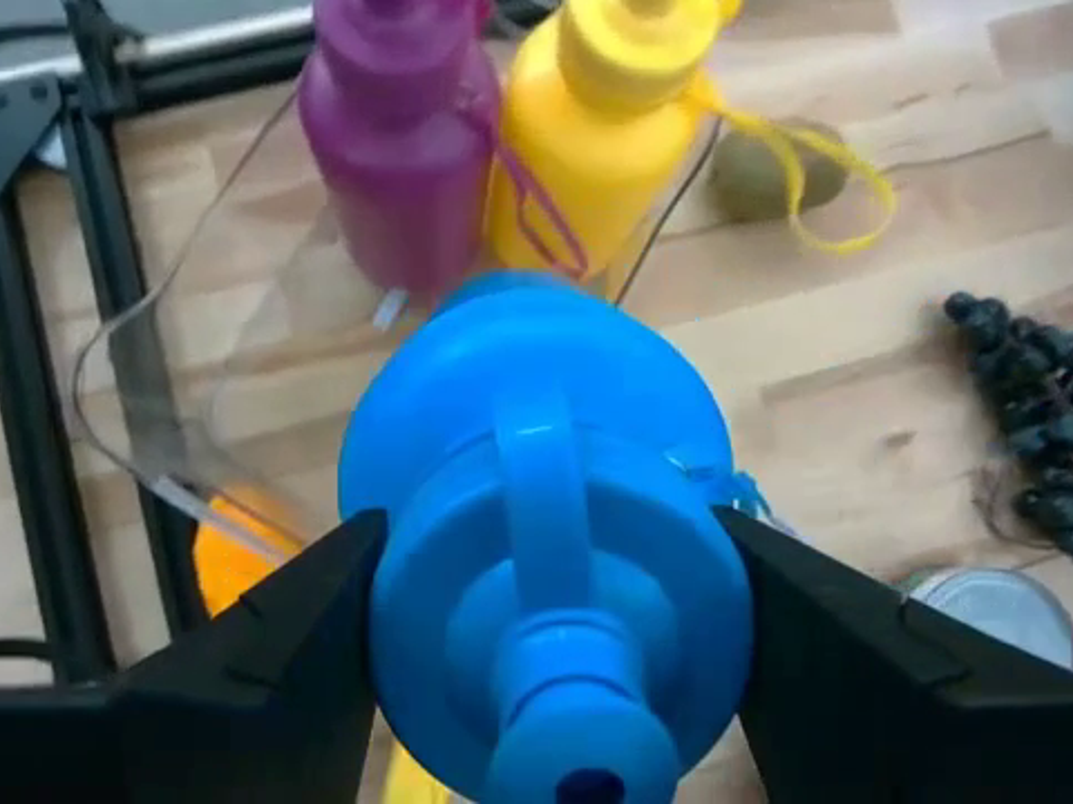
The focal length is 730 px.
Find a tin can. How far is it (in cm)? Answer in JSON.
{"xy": [1000, 601], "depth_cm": 35.3}
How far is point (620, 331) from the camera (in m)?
0.11
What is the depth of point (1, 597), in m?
0.35
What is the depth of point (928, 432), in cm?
39.3
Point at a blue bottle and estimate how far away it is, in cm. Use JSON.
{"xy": [537, 456], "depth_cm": 7.7}
